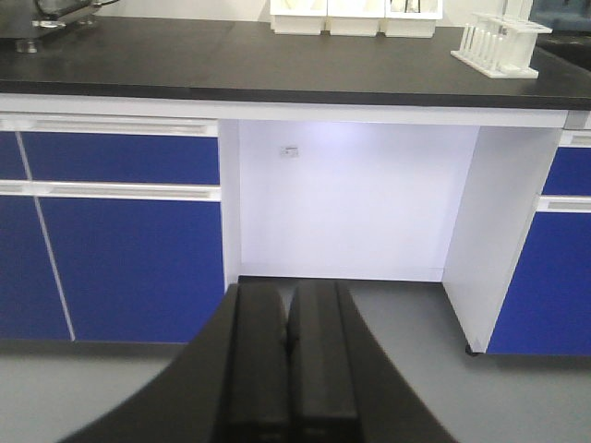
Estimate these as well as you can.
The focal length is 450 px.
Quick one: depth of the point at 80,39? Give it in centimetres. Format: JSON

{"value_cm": 116}

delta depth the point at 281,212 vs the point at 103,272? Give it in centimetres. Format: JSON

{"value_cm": 30}

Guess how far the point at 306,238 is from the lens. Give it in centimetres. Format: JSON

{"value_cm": 141}

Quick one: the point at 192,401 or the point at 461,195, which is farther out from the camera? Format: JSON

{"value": "point at 461,195"}

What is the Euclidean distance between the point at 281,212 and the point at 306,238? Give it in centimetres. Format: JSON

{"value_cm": 12}

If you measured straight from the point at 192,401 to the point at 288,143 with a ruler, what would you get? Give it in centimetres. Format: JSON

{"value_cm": 120}

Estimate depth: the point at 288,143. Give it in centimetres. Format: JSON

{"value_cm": 126}

